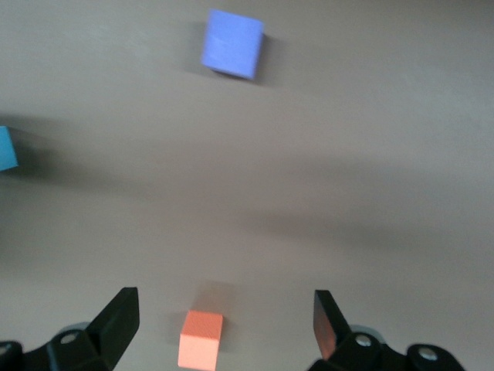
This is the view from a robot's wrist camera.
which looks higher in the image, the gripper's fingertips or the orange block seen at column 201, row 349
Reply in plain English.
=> The gripper's fingertips are higher in the image.
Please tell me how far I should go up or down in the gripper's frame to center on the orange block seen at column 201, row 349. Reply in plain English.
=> It's 9.1 inches down.
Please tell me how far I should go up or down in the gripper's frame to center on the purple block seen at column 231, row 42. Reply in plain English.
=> It's 7.9 inches up.
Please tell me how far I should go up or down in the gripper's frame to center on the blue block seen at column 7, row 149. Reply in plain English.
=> It's 3.2 inches up.
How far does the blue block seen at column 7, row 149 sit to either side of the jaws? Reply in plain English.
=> Approximately 13.3 inches to the left.
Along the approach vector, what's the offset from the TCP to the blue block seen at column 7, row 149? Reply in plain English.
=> I'd say 11.0 inches.
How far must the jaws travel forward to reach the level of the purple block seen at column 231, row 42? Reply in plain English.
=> Roughly 7.9 inches.
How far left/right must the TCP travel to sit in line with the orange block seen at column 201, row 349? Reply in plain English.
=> About 2.4 inches to the left.
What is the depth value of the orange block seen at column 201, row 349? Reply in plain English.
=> Approximately 18.4 inches.
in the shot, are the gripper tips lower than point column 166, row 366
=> No.
